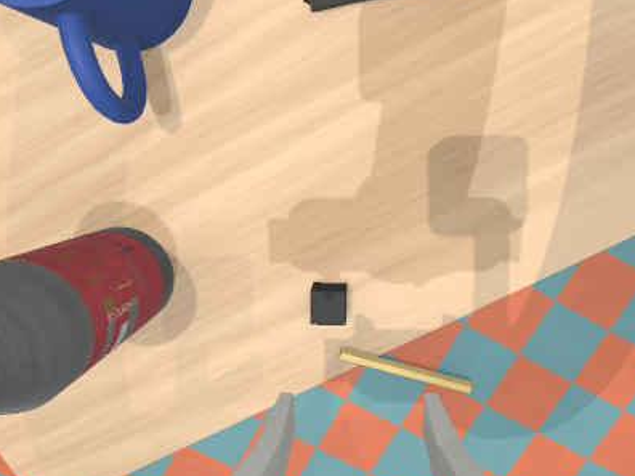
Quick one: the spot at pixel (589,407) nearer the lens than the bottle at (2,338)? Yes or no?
No.

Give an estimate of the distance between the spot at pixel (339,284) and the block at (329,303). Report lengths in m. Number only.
0.016

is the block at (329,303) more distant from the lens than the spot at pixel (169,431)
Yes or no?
No.

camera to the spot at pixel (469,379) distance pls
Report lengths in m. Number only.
0.267

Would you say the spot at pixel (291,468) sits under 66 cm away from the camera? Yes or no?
Yes.

